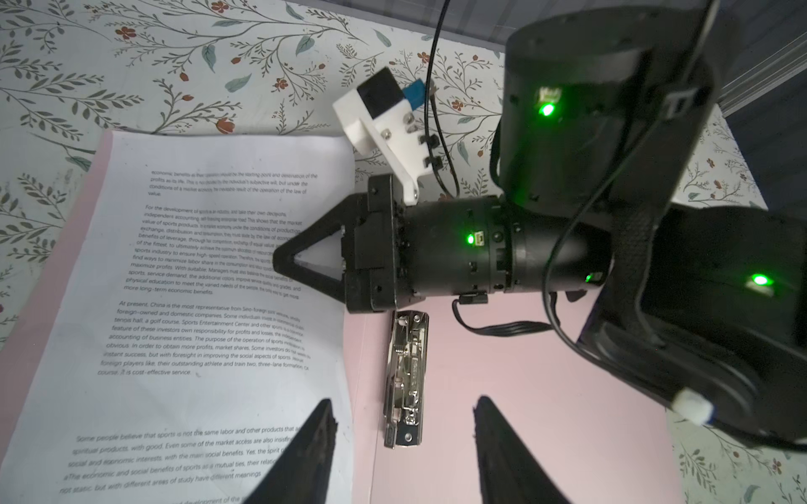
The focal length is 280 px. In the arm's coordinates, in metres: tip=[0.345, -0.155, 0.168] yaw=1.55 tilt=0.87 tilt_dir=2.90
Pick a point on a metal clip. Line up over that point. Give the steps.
Metal clip: at (410, 322)
Going straight down, the gripper lands at: (354, 390)
Error right in the image ≈ 0.042 m
Error up in the image ≈ 0.049 m
Image right, in the arm's axes = (cos(yaw), sin(yaw)) = (cos(1.55), sin(1.55)) = (0.021, 1.000)
Image up, in the arm's axes = (-sin(yaw), cos(yaw)) = (-1.000, 0.021)
Move = error right · image right + error up · image up = 0.042 · (0.021, 1.000) + 0.049 · (-1.000, 0.021) = (-0.048, 0.043) m
New position = tip + move = (0.345, -0.155) + (-0.048, 0.043) = (0.297, -0.112) m
Length of the move = √((-0.048)² + 0.043²) = 0.064 m
Lined up before the move (within 0.02 m)? 0.064 ≥ 0.02, so no
